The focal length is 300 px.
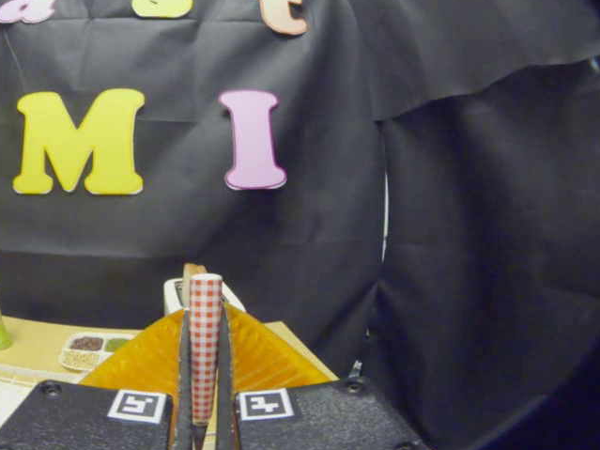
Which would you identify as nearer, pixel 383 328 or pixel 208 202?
pixel 208 202

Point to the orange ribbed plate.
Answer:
[141,362]

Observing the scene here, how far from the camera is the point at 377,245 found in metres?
0.91

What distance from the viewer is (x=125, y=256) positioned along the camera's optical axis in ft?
2.02

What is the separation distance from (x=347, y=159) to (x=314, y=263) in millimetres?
349

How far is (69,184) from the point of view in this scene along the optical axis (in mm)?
545

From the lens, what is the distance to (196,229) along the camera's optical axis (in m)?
0.69

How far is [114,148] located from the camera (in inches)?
23.18

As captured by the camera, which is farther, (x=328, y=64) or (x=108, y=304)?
(x=328, y=64)

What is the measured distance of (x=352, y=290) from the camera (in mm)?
894

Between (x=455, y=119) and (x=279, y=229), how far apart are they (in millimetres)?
561

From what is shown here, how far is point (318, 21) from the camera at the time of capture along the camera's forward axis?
2.647ft

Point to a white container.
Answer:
(171, 298)

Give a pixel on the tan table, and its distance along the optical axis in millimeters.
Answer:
[38, 340], 406 millimeters

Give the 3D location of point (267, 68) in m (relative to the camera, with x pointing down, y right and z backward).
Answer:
(-0.504, -0.065, -0.750)

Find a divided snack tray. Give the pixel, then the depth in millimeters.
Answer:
(92,350), 430 millimeters

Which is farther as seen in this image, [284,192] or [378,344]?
[378,344]

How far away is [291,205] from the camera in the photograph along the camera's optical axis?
79.5 centimetres

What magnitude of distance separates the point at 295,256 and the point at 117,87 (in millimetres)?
684

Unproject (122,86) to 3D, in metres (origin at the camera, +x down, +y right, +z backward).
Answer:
(-0.394, -0.421, -0.579)

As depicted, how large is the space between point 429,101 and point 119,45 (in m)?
0.84
